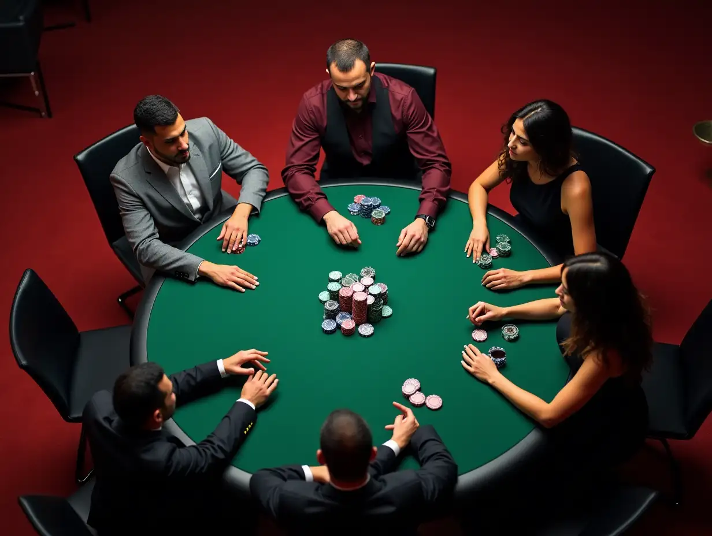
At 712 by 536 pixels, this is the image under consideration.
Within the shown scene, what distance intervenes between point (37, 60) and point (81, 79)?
2.33 ft

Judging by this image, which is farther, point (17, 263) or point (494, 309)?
point (17, 263)

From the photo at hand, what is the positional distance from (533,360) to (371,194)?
1.26m

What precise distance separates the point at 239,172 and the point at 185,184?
349 millimetres

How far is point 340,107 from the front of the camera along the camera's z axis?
12.0 ft

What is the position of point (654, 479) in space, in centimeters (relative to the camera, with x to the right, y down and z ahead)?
(147, 104, 330)

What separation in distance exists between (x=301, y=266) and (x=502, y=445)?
1.21 metres

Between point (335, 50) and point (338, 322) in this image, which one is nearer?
point (338, 322)

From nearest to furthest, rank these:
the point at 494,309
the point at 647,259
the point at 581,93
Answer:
1. the point at 494,309
2. the point at 647,259
3. the point at 581,93

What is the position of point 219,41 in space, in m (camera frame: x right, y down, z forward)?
(-1.30, -2.16, 6.39)

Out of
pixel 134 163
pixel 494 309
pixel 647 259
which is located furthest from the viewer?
pixel 647 259

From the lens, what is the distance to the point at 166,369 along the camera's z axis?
2.64 m

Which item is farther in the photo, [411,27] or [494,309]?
[411,27]

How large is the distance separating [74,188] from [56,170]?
28cm

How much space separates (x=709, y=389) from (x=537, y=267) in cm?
84

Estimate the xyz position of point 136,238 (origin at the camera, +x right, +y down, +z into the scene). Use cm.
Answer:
(-106, -14, 324)

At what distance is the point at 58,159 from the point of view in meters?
5.22

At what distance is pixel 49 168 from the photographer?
16.9 ft

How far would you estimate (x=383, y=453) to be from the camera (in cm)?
232

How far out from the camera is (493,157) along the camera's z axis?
16.9 feet

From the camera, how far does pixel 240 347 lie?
271cm

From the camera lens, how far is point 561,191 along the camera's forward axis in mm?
3092

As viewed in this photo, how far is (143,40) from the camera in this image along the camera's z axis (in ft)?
21.0
